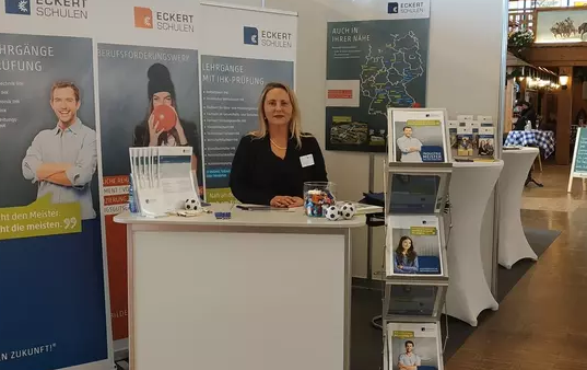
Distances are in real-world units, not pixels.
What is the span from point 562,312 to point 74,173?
3.22 meters

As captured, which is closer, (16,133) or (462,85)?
(16,133)

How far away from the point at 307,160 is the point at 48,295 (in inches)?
55.6

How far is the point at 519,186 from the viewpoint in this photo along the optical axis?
553cm

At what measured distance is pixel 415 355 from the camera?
2.46m

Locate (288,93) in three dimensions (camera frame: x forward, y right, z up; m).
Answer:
(3.22, -0.03, 0.46)

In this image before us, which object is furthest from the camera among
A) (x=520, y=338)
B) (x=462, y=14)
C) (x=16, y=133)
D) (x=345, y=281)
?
(x=462, y=14)

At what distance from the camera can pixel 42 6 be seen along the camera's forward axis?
2.93 m

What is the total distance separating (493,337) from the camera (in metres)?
3.78

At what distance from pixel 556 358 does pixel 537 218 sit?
481cm

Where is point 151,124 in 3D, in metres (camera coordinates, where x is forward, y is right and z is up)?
(3.47, -0.77, 0.33)

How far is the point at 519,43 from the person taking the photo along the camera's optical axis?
47.1 feet

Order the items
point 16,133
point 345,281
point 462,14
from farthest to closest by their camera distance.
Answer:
point 462,14 > point 16,133 > point 345,281

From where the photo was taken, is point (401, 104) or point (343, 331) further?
point (401, 104)

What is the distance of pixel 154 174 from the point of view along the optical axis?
264 centimetres

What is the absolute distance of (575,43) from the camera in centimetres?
1471

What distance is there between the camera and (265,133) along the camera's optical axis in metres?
3.31

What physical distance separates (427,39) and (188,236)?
9.19 feet

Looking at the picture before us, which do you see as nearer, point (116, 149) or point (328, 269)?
point (328, 269)

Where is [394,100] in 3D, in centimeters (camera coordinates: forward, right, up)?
(475, 76, 64)

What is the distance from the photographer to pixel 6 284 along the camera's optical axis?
2.94 metres

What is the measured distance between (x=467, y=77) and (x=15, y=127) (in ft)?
9.79

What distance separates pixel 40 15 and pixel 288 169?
137cm
